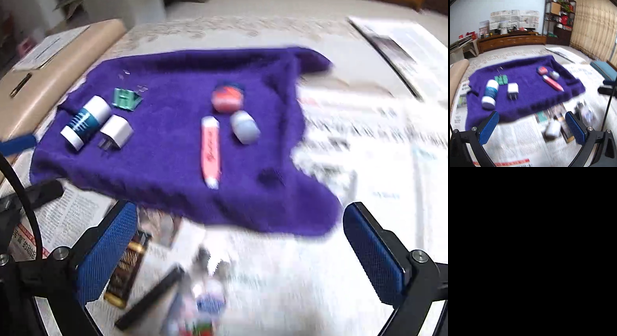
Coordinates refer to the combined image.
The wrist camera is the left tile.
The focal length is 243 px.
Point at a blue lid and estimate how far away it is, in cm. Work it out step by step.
Location: (236, 86)
Edge pixels: (217, 85), (244, 87)
Size in the image = √((244 − 217)² + (87 − 85)²) = 27 px
True size ≈ 3.2 cm
Distance from the camera = focal length × true size ÷ size in the image = 243 × 3.2 ÷ 27 = 28.8 cm
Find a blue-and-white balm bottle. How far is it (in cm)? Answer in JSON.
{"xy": [86, 121], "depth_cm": 27.2}
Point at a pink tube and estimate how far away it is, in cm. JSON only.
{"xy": [210, 150], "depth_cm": 23.3}
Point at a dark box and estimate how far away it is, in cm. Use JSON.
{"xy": [128, 270], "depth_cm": 16.7}
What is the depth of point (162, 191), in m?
0.19
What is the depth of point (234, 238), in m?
0.19
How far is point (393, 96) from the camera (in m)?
0.27
